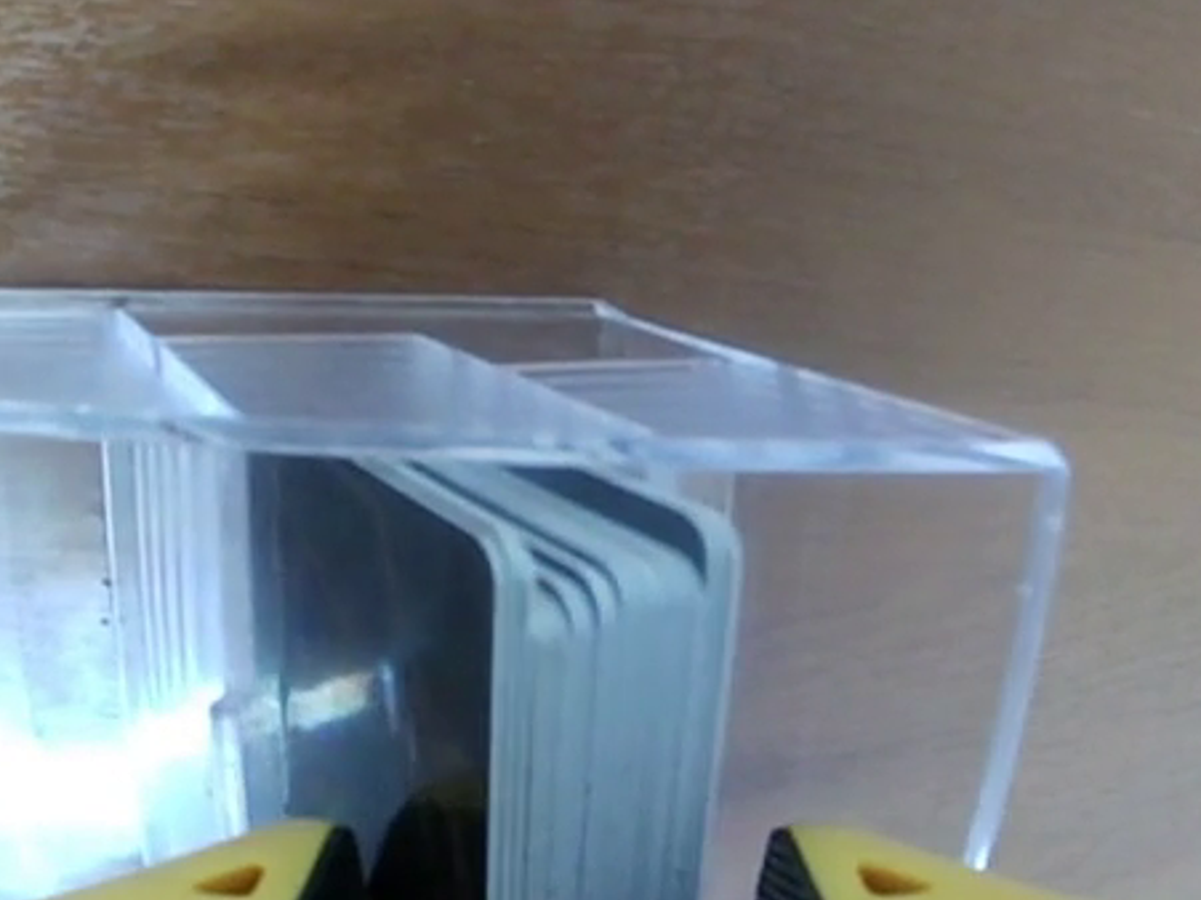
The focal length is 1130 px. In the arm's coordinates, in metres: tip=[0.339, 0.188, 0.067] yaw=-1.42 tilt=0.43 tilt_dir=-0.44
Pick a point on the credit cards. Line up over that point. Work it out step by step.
Credit cards: pixel (603, 677)
Where the gripper would land: (622, 841)
Error right in the picture ≈ -0.004 m
Error up in the picture ≈ 0.023 m
Picture right, in the arm's axes = (cos(yaw), sin(yaw)) = (cos(-1.42), sin(-1.42)) = (0.150, -0.989)
Picture up, in the arm's axes = (-sin(yaw), cos(yaw)) = (0.989, 0.150)
Move = error right × picture right + error up × picture up = -0.004 × (0.150, -0.989) + 0.023 × (0.989, 0.150) = (0.022, 0.007) m
Goal = tip + move = (0.339, 0.188) + (0.022, 0.007) = (0.361, 0.195) m
Distance to move = √(0.022² + 0.007²) = 0.023 m
Lined up to begin with (within 0.02 m)? 0.023 ≥ 0.02, so no
